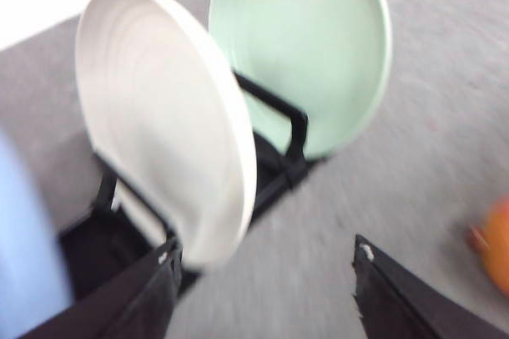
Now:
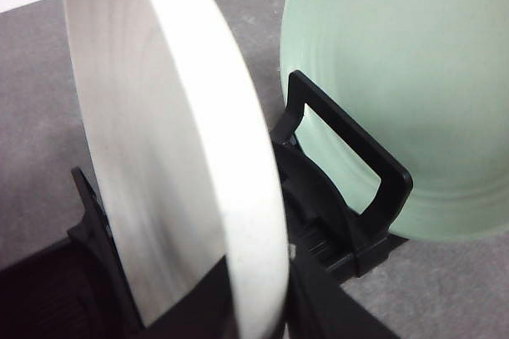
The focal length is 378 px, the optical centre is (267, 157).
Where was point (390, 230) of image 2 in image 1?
[305, 158]
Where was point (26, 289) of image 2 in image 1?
[64, 250]
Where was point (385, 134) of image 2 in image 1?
[291, 98]
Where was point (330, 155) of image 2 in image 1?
[259, 121]
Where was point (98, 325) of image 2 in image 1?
[126, 257]
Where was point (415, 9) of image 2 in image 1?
[291, 17]
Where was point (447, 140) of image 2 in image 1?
[326, 92]
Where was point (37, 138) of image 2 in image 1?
[31, 156]
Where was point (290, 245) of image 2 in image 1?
on the gripper
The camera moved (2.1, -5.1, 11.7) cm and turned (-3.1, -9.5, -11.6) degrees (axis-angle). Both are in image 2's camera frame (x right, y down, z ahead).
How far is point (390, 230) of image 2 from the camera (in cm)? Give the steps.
Match in image 1: (305, 158)
Lens distortion: small
With the camera's turn undone = (305, 158) rotated by (3.1, 9.5, 11.6) degrees = (371, 152)
Shift in y = 152 - 230 = -78 px
Pixels from centre = 152 - 157 = -5 px
Depth = (focal length * move down - pixels from centre * move ahead) / shift = (378 * (-5.1) - (-5) * 11.7) / (-78) = (-1927.8 - (-58.5)) / (-78) = -1869.3 / (-78) = 24.0 cm
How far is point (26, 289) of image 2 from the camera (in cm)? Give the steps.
Match in image 1: (64, 250)
Lens distortion: small
With the camera's turn undone = (64, 250) rotated by (3.1, 9.5, 11.6) degrees = (129, 190)
Shift in x = 129 - 26 = 103 px
Pixels from centre = 129 - 267 = -138 px
Depth = (focal length * move right - pixels from centre * move ahead) / shift = (378 * 2.1 - (-138) * 11.7) / 103 = (793.8 - (-1614.6)) / 103 = 2408.4 / 103 = 23.4 cm
